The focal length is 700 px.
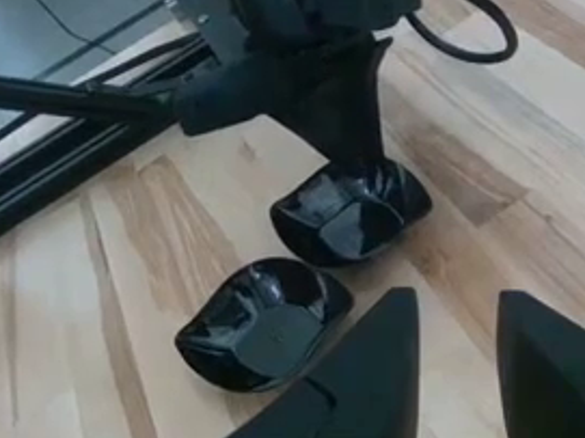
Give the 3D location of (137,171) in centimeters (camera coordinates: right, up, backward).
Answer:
(-12.5, 3.9, -60.1)

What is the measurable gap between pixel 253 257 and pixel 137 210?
0.441 feet

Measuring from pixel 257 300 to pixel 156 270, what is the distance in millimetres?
128

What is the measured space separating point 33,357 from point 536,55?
0.407 meters

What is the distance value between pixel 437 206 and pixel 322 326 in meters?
0.106

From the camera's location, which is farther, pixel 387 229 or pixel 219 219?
pixel 219 219

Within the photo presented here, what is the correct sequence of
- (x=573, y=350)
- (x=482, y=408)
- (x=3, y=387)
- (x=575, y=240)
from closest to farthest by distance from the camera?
(x=573, y=350), (x=482, y=408), (x=575, y=240), (x=3, y=387)

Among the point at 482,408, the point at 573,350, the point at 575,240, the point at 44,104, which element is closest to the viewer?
the point at 573,350

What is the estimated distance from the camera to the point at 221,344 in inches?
15.63

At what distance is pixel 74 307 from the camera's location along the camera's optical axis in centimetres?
52.5

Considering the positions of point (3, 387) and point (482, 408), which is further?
point (3, 387)

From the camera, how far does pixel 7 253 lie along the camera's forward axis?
607 mm

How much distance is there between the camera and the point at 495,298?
37.4cm

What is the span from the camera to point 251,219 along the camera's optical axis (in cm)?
50.3

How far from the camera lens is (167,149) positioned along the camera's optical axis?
1.977 ft

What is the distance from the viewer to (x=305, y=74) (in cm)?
37.1

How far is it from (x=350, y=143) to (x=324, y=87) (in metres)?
0.042

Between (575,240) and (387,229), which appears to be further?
(387,229)

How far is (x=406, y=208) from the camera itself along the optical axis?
16.30 inches

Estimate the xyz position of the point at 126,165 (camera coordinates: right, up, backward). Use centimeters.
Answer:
(-13.6, 4.6, -61.4)

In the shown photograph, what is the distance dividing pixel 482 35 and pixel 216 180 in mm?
230

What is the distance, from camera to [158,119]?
0.615 m

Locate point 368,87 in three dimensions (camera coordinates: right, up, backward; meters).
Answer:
(0.043, 0.074, -0.391)
